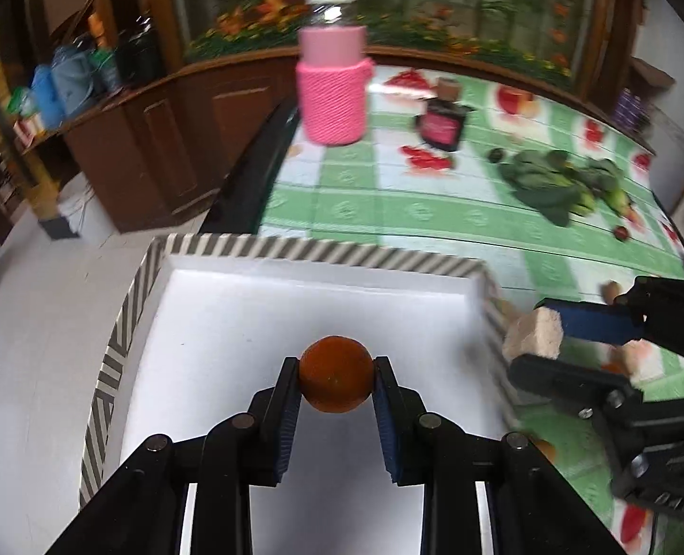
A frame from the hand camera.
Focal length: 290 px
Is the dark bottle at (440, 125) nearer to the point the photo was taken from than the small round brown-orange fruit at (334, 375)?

No

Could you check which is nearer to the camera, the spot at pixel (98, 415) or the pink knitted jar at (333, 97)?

The spot at pixel (98, 415)

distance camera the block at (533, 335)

97 millimetres

